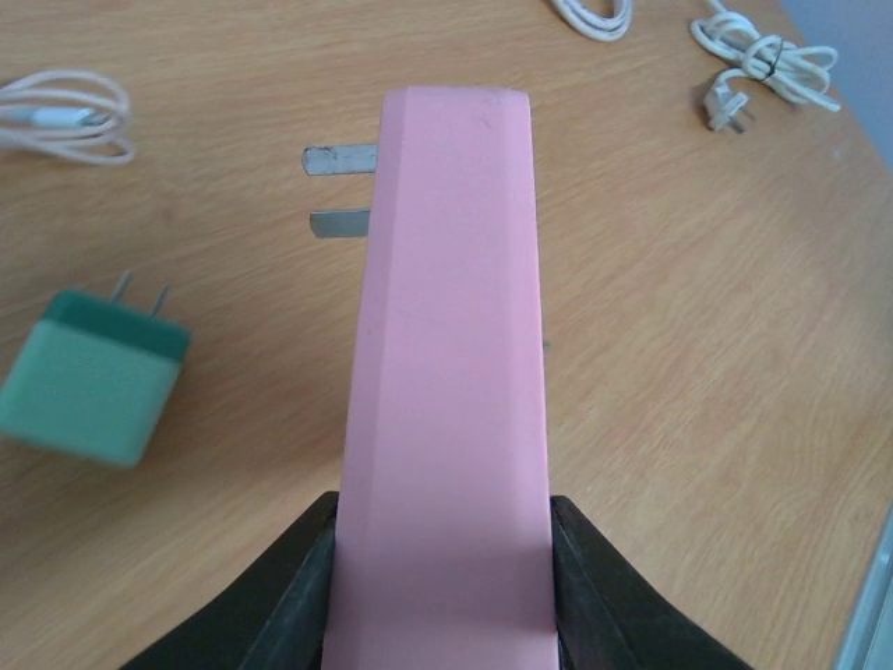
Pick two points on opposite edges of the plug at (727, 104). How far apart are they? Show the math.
Physical size ≈ 3.2 cm
Edges: (704, 102), (744, 107)
Apparent size = √((744 − 704)² + (107 − 102)²) = 40 px
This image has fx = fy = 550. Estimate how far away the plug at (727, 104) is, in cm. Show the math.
Depth = focal length × physical size ÷ apparent size = 550 × 3.2 ÷ 40 = 44.0 cm
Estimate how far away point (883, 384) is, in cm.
46.4
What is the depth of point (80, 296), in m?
0.166
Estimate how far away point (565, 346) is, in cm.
29.6
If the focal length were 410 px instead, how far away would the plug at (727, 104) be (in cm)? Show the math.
Depth = focal length × physical size ÷ apparent size = 410 × 3.2 ÷ 40 = 32.8 cm
